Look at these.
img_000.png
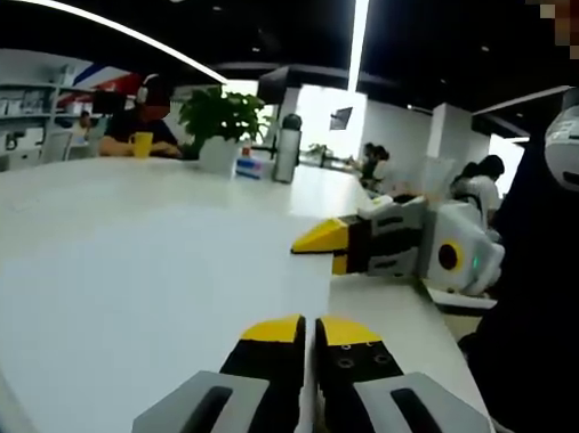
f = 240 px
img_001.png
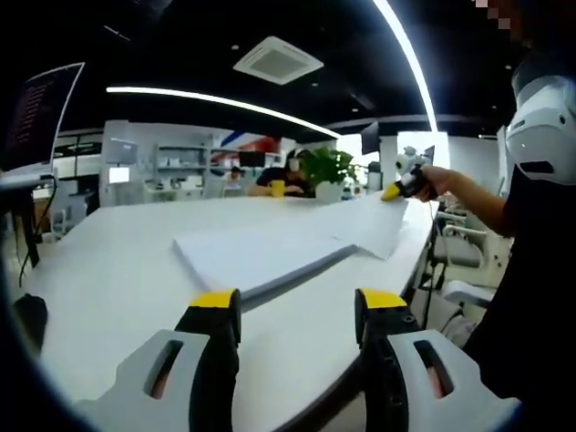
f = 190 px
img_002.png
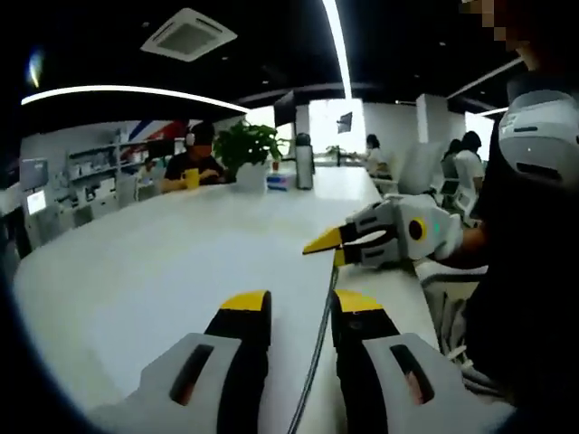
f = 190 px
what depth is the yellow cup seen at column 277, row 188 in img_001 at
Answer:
135.8 centimetres
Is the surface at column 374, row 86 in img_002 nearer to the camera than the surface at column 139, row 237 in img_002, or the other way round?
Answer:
the surface at column 139, row 237 in img_002
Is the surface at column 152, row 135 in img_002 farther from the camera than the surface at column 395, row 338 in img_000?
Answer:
yep
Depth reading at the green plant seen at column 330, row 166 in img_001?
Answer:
91.8 centimetres
